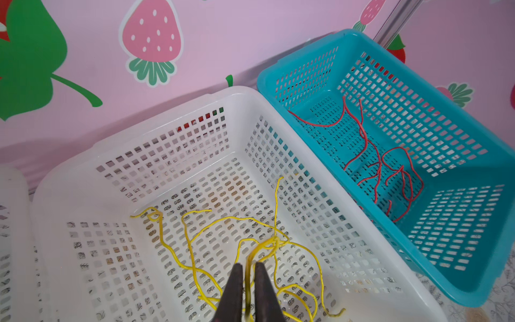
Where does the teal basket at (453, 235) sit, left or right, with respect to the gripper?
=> Right.
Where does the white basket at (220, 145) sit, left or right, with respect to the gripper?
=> Left.
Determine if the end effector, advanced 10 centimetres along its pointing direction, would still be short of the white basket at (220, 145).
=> Yes.
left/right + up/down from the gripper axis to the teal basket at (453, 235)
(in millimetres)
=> 271 millimetres right, 91 millimetres down.
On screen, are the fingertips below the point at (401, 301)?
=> No.
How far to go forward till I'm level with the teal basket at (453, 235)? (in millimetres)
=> 111 millimetres.
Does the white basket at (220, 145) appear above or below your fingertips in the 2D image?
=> Above.
